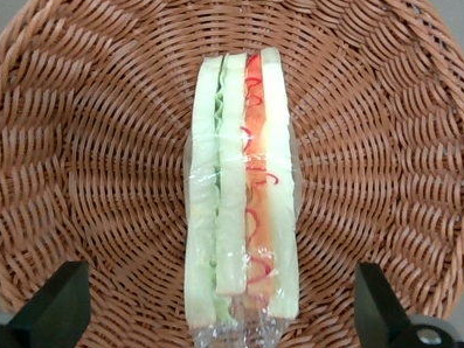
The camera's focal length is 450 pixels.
Which horizontal direction in the frame leads the sandwich at column 239, row 196 to the basket at column 59, row 132? Answer: left
Which direction in the image, down or up, should the basket at column 59, row 132 be moved toward the sandwich at column 239, row 196? Answer: down
